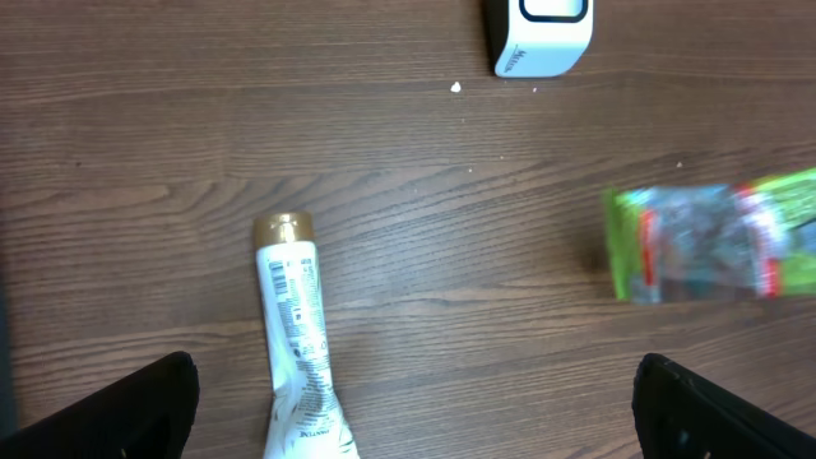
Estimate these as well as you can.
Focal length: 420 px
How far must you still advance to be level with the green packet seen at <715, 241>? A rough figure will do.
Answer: 19cm along the approach axis.
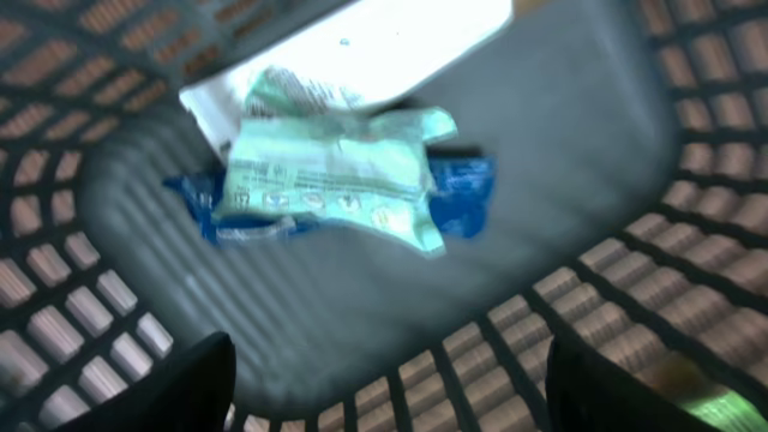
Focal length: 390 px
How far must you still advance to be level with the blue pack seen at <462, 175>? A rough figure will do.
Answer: 15cm along the approach axis.
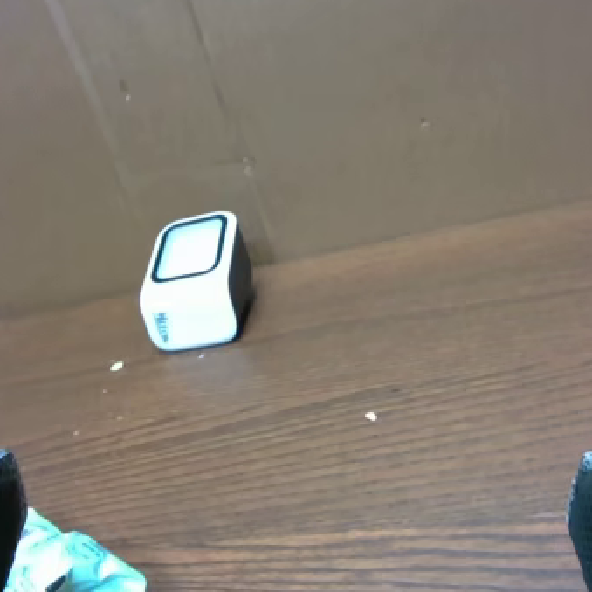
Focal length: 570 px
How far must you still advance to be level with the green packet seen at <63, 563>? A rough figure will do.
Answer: 12cm along the approach axis.
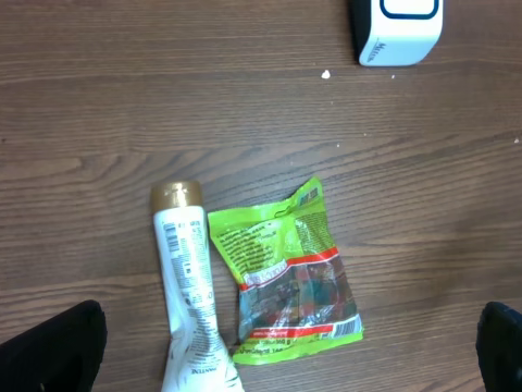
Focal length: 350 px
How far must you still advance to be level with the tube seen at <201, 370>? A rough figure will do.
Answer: 14cm along the approach axis.
